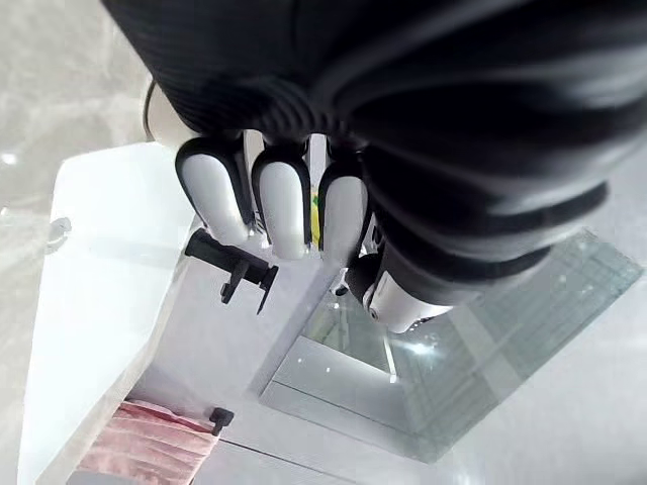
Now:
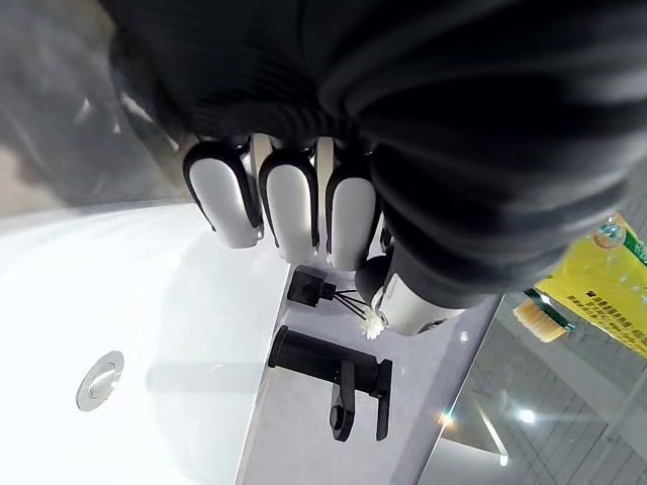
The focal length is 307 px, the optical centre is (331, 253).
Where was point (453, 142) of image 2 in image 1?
on the gripper
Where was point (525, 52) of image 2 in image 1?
on the gripper
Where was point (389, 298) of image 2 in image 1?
on the gripper
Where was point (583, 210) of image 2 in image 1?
on the gripper
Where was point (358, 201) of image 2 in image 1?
moved
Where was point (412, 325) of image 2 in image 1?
on the gripper
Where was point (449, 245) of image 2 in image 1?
on the gripper
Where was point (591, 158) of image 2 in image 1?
on the gripper
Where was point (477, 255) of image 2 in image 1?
on the gripper
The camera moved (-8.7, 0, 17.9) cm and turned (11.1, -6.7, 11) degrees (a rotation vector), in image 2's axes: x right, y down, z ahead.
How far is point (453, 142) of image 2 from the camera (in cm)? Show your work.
Same point in image 1: it moves with the camera, so can't triangulate
Depth ≈ 6.1 cm
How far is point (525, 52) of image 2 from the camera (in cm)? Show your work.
Same point in image 1: it moves with the camera, so can't triangulate
Depth ≈ 4.5 cm
